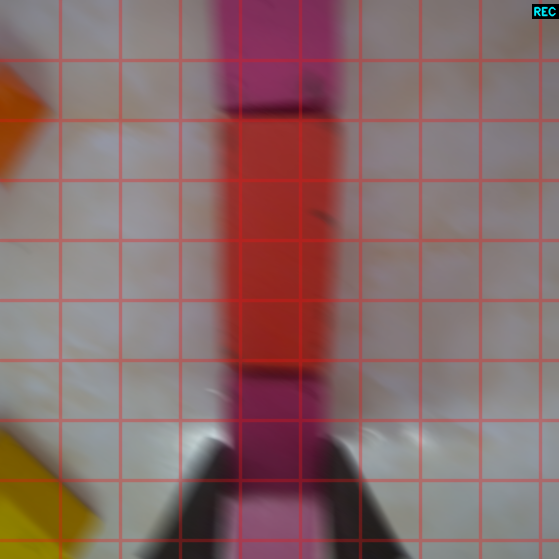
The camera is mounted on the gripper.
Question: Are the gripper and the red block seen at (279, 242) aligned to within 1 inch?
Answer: no

